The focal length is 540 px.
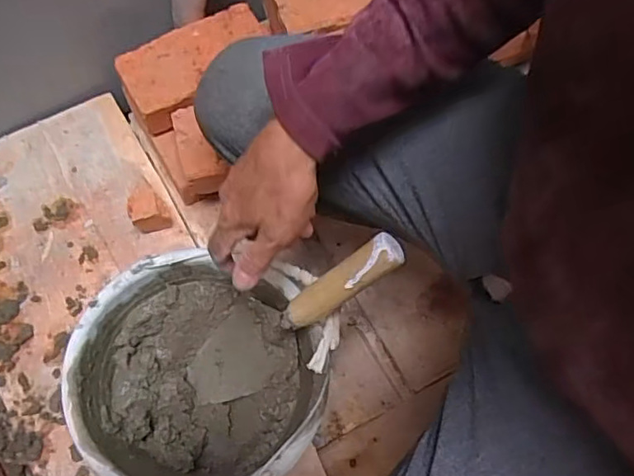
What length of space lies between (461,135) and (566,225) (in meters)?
0.20

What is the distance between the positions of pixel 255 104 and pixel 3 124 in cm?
49.4

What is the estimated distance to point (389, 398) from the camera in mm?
668

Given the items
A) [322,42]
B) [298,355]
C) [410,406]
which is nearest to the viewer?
[322,42]

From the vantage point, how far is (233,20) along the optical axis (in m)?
0.75

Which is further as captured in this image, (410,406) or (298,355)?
(410,406)

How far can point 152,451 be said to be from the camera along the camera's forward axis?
20.62 inches

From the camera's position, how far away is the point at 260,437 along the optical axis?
534 millimetres

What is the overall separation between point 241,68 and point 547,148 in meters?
0.32

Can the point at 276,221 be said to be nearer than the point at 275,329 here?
Yes

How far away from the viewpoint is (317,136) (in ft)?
1.27

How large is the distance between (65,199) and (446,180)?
20.78 inches

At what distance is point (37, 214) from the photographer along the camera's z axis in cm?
72.2

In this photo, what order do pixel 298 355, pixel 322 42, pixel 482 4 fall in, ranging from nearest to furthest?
pixel 482 4, pixel 322 42, pixel 298 355

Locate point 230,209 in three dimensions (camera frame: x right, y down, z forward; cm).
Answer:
(-6.8, -2.0, 42.3)

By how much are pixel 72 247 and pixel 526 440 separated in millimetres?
603

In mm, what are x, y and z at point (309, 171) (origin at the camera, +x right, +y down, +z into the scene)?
(-6, -45, 390)

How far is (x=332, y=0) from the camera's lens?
776mm

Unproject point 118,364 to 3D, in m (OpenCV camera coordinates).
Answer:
(-0.213, 0.136, 0.550)

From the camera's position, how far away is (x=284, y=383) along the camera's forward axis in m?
0.54

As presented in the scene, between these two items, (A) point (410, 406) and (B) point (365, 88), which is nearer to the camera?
(B) point (365, 88)

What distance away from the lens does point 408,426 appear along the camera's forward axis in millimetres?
653
